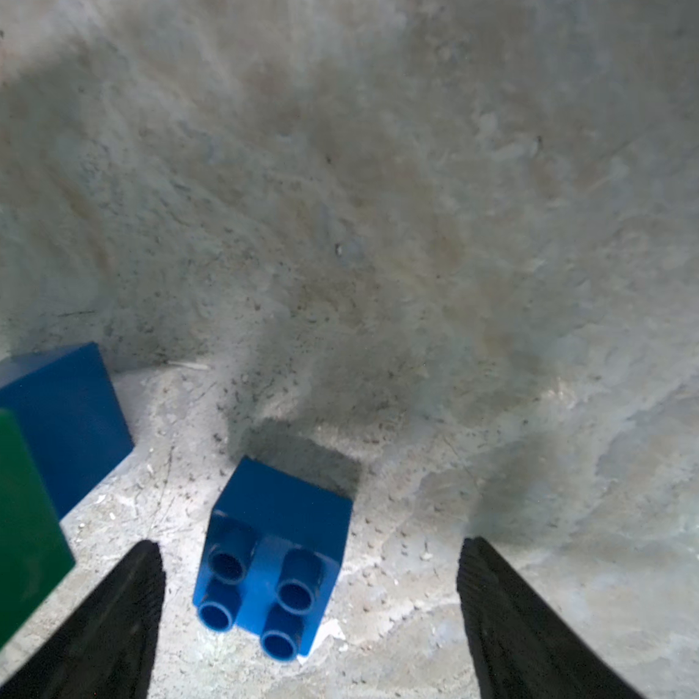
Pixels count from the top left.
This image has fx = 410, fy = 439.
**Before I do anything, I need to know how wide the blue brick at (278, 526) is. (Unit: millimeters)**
around 31 millimeters

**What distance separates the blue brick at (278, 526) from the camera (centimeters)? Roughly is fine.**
around 9 centimeters

